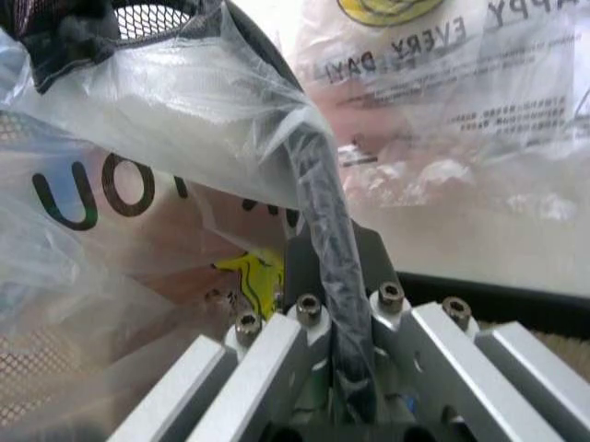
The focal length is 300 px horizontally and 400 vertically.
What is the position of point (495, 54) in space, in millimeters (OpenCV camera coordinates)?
(165, -103, 240)

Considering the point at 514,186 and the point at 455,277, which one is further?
the point at 455,277

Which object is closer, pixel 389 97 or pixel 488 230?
pixel 389 97

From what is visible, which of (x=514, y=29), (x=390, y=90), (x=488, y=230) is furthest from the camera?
(x=488, y=230)

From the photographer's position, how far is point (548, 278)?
0.354m

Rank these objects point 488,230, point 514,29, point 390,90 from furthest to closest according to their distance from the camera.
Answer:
point 488,230 → point 390,90 → point 514,29

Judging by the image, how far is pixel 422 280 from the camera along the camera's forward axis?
1.476 feet

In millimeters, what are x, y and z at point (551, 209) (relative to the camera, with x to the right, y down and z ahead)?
(223, -10, 253)

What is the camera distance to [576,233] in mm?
317

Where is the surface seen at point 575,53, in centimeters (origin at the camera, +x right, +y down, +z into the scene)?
(20.5, -9.3, 21.4)

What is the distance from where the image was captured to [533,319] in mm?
381

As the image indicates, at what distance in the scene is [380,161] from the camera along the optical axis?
320 mm

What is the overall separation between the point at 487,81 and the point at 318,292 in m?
0.237

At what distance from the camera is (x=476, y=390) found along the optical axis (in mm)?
60

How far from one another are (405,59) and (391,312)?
9.64 inches

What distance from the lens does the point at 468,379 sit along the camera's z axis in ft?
0.205

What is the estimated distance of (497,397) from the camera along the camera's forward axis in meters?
0.059

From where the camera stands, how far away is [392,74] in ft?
0.950

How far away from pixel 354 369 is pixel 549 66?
25.2 centimetres

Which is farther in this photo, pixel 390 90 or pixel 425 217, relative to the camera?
pixel 425 217

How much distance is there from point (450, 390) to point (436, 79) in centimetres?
25.8

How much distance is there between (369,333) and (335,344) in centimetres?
1.1

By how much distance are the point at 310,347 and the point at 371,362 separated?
20 mm
